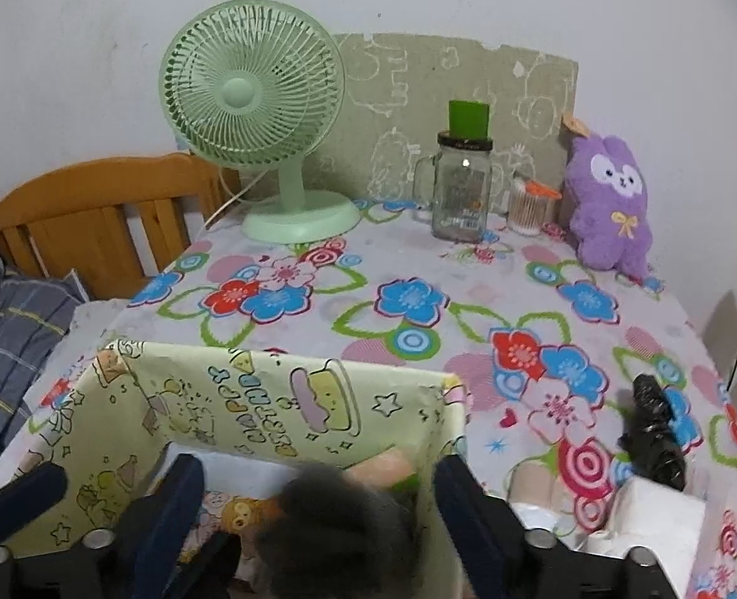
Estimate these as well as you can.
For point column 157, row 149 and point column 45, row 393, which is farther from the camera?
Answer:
point column 157, row 149
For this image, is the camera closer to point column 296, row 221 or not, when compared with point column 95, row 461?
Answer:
No.
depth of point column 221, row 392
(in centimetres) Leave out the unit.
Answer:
18.9
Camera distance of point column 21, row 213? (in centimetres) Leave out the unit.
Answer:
71.7
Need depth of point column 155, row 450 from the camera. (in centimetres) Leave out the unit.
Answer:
21.2
